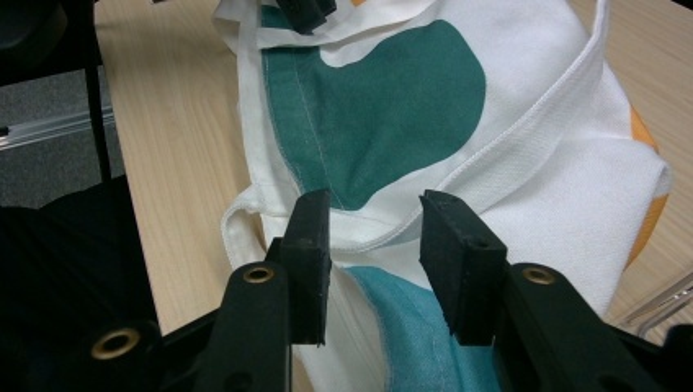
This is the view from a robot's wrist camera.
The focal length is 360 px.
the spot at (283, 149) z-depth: 216 millimetres
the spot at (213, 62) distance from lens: 305 millimetres
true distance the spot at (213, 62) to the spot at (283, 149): 145 millimetres
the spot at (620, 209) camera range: 140 millimetres
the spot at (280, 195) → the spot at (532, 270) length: 151 millimetres
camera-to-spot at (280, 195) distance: 201 millimetres
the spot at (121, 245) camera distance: 270 millimetres
